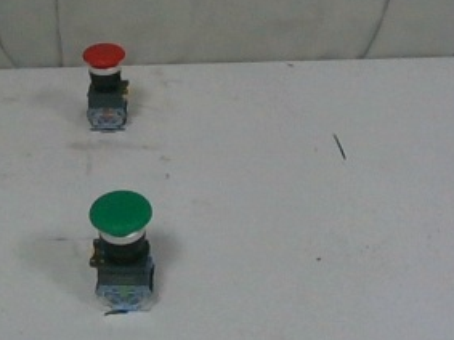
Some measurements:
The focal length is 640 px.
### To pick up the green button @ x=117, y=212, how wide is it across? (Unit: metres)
Approx. 0.04 metres

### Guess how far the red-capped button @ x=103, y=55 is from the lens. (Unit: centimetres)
Approx. 57 centimetres

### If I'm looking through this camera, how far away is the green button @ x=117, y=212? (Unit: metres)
Approx. 0.38 metres

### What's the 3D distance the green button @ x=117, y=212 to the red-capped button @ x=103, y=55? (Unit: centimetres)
Approx. 21 centimetres

